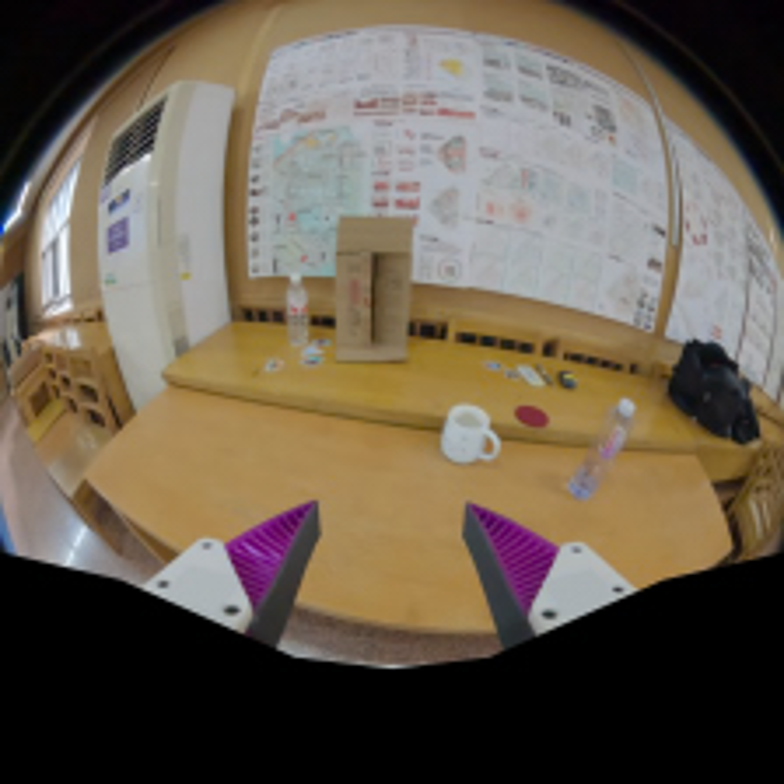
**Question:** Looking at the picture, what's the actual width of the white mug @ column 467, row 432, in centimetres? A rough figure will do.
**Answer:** 11 centimetres.

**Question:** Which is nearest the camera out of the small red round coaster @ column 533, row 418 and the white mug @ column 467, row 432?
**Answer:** The white mug.

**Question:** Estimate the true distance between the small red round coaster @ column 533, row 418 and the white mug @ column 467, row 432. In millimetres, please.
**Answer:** 236 millimetres.

